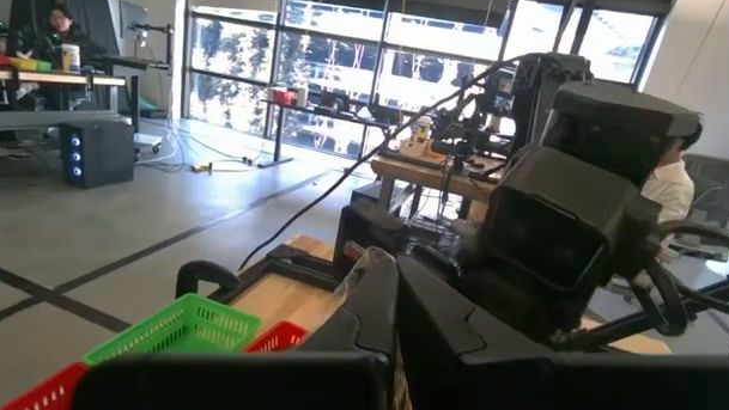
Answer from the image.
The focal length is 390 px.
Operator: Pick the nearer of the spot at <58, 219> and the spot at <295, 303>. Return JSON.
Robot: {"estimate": "spot at <295, 303>"}
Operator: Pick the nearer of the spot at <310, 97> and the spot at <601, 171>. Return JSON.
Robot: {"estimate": "spot at <601, 171>"}
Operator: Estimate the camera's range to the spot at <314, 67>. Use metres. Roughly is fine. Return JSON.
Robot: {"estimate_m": 4.5}
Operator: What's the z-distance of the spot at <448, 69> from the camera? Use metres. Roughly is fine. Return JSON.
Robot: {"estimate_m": 4.0}
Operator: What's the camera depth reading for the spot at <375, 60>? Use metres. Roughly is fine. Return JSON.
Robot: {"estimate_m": 4.2}
